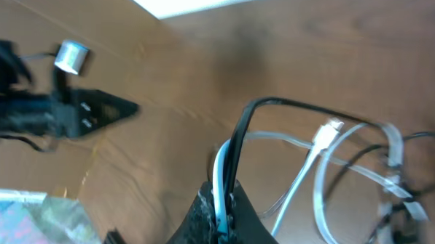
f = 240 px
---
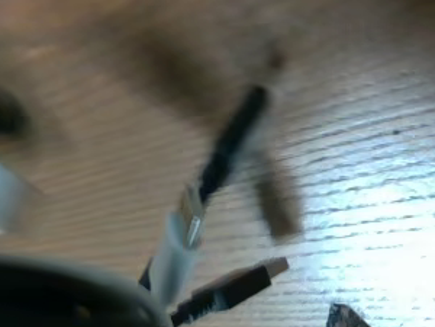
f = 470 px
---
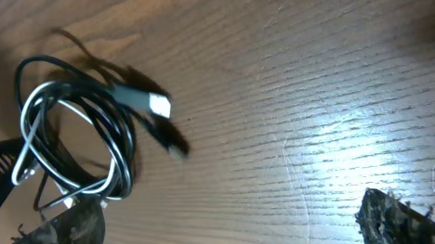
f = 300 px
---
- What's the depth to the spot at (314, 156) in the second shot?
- 151 mm.
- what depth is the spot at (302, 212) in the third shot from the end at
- 368 mm.
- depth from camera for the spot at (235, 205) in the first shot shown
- 76 mm.
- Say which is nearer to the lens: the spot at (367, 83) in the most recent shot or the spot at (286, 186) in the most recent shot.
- The spot at (367, 83) in the most recent shot.
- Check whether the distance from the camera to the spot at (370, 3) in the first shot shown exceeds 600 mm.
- No.
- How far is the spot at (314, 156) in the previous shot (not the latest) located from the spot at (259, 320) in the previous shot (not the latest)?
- 75 mm.
